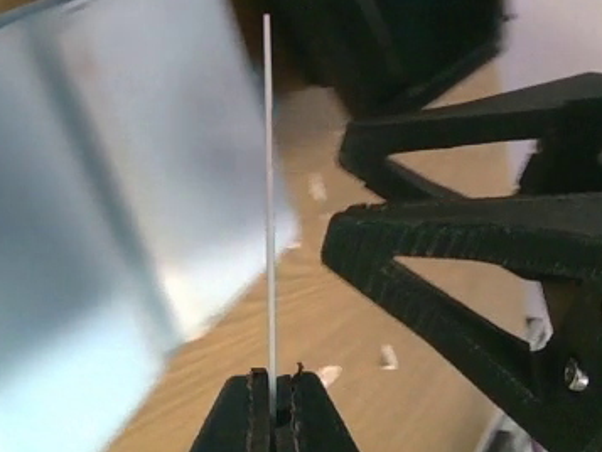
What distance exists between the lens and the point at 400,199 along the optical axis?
0.201 m

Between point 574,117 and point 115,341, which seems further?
point 574,117

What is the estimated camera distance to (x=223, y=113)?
0.195m

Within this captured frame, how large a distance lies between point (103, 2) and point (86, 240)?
5.9 centimetres

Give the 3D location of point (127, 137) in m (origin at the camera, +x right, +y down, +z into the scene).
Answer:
(-0.045, -0.023, 0.168)

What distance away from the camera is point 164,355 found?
181 millimetres

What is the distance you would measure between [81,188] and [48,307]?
3.1 cm

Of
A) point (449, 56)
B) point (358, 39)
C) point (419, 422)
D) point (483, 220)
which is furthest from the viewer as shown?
point (419, 422)

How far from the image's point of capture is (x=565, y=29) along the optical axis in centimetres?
60.9

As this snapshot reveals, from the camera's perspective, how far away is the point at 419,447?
38.1 centimetres

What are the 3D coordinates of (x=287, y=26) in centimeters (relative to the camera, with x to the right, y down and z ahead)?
(-0.5, -7.2, 23.5)

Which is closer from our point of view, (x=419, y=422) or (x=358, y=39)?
(x=358, y=39)

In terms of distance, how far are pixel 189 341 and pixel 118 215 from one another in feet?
0.148

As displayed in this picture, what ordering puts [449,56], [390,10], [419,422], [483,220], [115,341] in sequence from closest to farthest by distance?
1. [483,220]
2. [115,341]
3. [449,56]
4. [390,10]
5. [419,422]

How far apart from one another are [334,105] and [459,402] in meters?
0.240

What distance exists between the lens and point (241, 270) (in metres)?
0.205

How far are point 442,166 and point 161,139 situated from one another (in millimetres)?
299

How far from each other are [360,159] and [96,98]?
0.078m

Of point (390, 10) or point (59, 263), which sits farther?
point (390, 10)

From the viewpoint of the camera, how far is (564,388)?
153mm

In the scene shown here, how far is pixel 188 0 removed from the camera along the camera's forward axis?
0.182m

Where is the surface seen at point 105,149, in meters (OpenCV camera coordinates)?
(-0.049, -0.019, 0.163)

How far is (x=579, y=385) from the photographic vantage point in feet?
0.488
